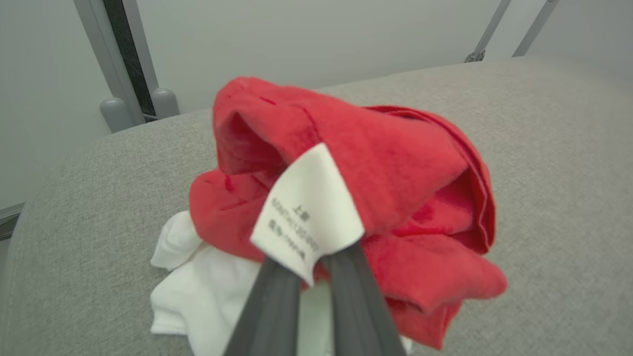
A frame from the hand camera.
- the point at (80, 117) camera depth (millimetres): 415
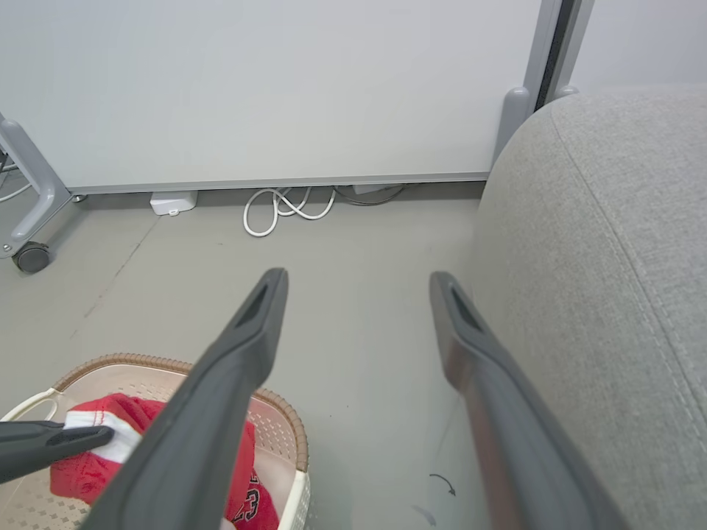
- the point at (79, 472) camera depth (millimetres): 204
